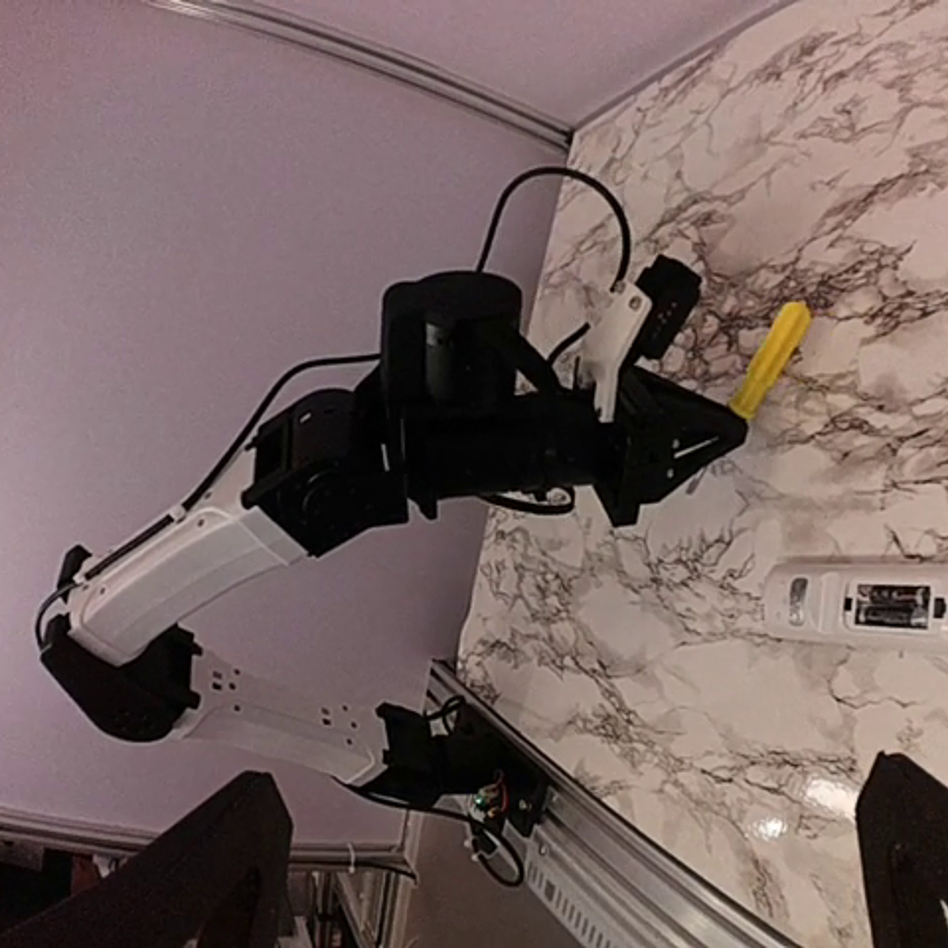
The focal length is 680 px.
Q1. How far ahead of your fingertips is the white remote control, counting only the way the gripper faces?
A1. ~7.0 in

Q2. Determine if the white remote control is positioned left of the end effector. Answer yes or no.
A2. no

